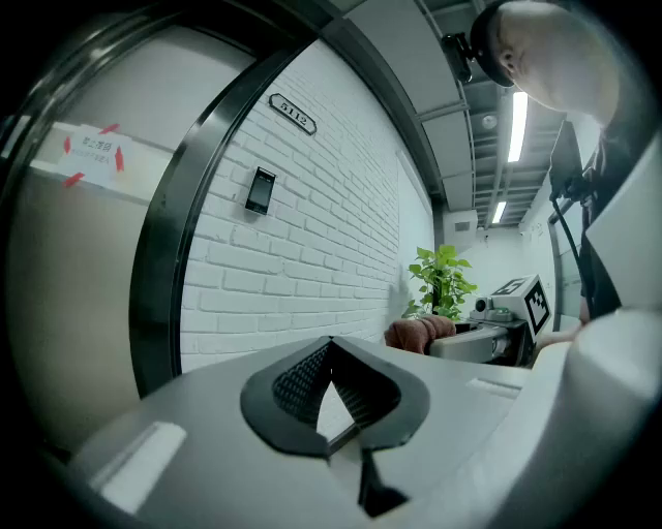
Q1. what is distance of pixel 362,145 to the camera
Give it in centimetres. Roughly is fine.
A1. That's 98 cm.

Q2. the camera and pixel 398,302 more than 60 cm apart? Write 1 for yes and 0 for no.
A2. 1

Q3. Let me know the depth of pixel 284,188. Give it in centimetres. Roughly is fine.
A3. 54 cm, roughly.

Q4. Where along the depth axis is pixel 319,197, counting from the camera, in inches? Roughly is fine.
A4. It's 26 in away.

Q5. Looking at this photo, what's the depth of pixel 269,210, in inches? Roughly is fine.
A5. Looks like 19 in.

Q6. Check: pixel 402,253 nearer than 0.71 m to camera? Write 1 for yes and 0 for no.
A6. 0

